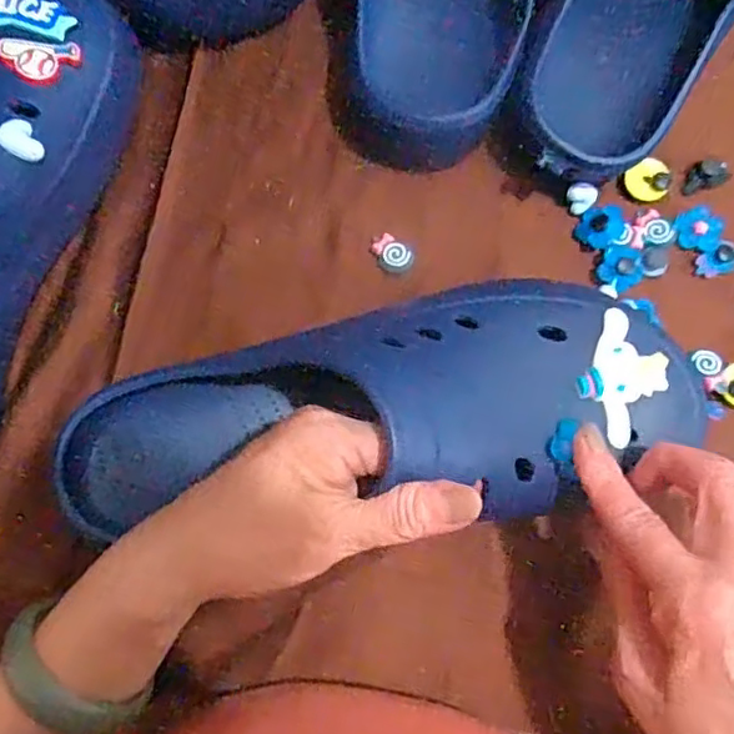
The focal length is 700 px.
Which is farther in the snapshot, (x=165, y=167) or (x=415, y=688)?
(x=165, y=167)

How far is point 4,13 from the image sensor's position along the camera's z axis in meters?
0.344

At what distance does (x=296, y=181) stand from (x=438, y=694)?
28.1 cm

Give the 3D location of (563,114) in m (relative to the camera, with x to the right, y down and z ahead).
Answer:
(0.104, -0.133, 0.367)

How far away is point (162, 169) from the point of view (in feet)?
1.290

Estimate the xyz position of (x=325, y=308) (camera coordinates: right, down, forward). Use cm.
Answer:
(-2.3, -3.2, 38.2)

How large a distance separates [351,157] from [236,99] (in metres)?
0.077

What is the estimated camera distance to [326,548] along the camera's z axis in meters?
0.251

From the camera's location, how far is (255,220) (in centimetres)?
39.1

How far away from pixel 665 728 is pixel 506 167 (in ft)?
0.924

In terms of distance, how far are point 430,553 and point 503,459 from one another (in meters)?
0.090

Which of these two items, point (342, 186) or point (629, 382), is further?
point (342, 186)

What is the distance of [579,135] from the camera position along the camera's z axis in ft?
1.204

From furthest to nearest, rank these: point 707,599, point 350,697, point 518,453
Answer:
1. point 350,697
2. point 518,453
3. point 707,599

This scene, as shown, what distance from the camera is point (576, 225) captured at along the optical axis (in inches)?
15.40

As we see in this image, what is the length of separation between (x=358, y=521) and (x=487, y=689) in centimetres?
14.5

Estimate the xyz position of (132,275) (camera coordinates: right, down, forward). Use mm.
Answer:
(-128, -50, 381)

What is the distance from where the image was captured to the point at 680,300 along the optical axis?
38.2 cm

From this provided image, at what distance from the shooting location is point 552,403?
1.005ft

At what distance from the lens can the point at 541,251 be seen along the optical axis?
393mm

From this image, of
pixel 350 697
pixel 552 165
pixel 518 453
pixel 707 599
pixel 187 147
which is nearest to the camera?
pixel 707 599

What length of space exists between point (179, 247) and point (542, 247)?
20.3cm

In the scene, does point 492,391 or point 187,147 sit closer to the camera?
point 492,391
